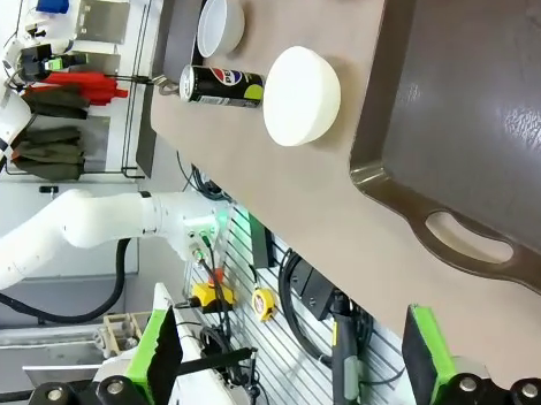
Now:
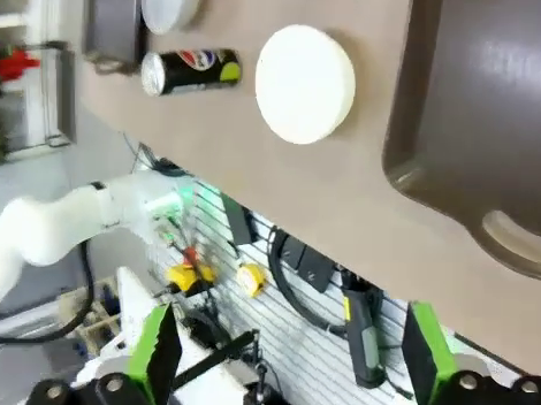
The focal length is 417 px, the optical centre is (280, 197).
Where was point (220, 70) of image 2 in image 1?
[245, 89]
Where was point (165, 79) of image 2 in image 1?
[194, 87]
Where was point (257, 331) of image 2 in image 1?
[255, 350]
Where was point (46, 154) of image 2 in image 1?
[120, 182]
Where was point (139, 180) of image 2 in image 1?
[184, 197]
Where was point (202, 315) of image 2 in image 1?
[215, 334]
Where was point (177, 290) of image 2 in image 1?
[196, 305]
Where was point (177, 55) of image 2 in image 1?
[210, 70]
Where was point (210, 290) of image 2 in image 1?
[228, 312]
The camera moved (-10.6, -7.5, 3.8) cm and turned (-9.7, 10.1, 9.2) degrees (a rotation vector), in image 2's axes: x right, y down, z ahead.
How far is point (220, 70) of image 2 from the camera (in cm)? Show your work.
Same point in image 1: (245, 89)
Lens distortion: small
With the camera's turn undone = (245, 89) rotated by (9.7, -10.1, -9.2) degrees = (140, 18)
Shift in x = 140 − 220 = -80 px
Pixels from centre = 140 − 280 = -140 px
Depth = (focal length × move right − pixels from centre × move ahead) / shift = (417 × (-10.6) − (-140) × 3.8) / (-80) = (-4420.2 − (-532)) / (-80) = -3888.2 / (-80) = 48.6 cm
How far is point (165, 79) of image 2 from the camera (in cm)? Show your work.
Same point in image 1: (194, 87)
Lens distortion: too large to triangulate
Depth ≈ 43.8 cm
